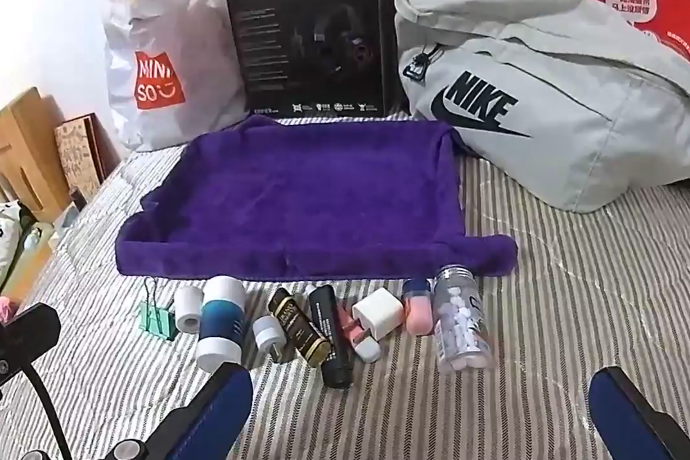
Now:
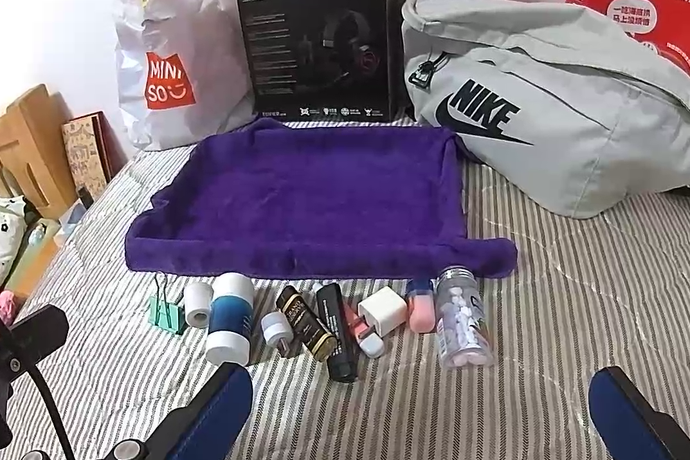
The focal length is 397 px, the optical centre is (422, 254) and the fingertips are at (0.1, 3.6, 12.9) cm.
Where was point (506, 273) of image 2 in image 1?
[506, 271]
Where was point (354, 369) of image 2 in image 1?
[349, 375]
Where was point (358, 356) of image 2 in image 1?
[353, 360]
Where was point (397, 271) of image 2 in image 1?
[394, 271]
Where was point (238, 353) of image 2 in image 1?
[229, 360]
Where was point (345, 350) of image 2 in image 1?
[340, 355]
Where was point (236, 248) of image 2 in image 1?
[228, 249]
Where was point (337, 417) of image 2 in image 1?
[332, 425]
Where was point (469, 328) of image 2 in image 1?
[468, 330]
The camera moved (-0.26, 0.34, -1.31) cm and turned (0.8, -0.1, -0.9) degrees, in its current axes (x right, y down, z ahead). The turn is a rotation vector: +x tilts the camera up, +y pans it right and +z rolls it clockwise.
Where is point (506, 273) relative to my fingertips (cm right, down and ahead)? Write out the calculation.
Same point in image 1: (506, 271)
Lens distortion: small
Without the rotation = (506, 271) rotated by (-0.8, 0.1, 0.9) degrees = (506, 278)
Parallax in y = 278 - 273 = 5 px, too small to triangulate
Depth ≈ 34.1 cm
Right of the camera ≈ 7.4 cm
Down from the camera ≈ 1.7 cm
From the fingertips = (right, down, depth) - fingertips = (7.4, 1.7, 34.1) - (0.1, 3.6, 12.9) = (7.3, -1.9, 21.2) cm
Between the fingers? no
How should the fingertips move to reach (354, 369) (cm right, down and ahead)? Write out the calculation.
Same point in image 1: (349, 375)
Lens distortion: small
Without the rotation = (349, 375) rotated by (-0.8, 0.1, 0.9) degrees = (347, 380)
Parallax in y = 380 - 369 = 11 px
Pixels from centre = 380 - 254 = 126 px
Depth = (focal length × move down - pixels from centre × move ahead) / parallax = (397 × 0.34 - 126 × (-1.31)) / 11 = (134.98 - (-165.06)) / 11 = 300.04 / 11 = 27.3 cm
Right of the camera ≈ -4.9 cm
Down from the camera ≈ 8.3 cm
From the fingertips = (right, down, depth) - fingertips = (-4.9, 8.3, 27.3) - (0.1, 3.6, 12.9) = (-5.0, 4.7, 14.4) cm
Between the fingers? no
